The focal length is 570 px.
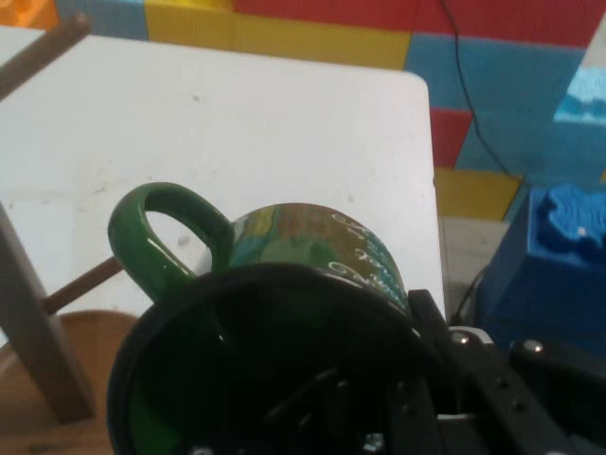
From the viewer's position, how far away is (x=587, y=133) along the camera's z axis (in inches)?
42.67

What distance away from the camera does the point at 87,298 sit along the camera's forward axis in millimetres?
465

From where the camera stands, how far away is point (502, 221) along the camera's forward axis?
1.30 meters

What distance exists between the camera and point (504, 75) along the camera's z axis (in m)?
1.00

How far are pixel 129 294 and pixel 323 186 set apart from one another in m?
0.21

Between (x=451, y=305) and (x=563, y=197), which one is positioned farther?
(x=451, y=305)

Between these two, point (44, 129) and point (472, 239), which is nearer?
point (44, 129)

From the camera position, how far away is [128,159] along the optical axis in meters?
0.57

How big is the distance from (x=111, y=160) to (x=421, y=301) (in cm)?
47.0

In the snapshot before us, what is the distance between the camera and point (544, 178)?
3.890 ft

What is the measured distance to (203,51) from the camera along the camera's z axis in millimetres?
694

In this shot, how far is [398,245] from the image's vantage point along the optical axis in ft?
1.75

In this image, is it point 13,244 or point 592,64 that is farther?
point 592,64

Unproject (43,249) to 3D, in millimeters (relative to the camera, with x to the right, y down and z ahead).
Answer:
(-222, 20, 493)

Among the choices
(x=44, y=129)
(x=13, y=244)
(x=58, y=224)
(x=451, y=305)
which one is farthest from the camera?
(x=451, y=305)

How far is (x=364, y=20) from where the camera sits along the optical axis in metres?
0.93

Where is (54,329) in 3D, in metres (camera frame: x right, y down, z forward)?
(-0.131, 0.054, 0.303)

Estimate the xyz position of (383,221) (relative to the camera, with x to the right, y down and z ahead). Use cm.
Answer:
(7.6, -0.5, 54.9)

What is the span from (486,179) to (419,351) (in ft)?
3.73

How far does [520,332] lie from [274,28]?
659 mm

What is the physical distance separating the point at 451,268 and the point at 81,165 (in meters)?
0.86

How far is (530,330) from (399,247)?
55.7 cm

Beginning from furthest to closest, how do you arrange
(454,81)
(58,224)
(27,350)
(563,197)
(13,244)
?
(454,81), (563,197), (58,224), (27,350), (13,244)
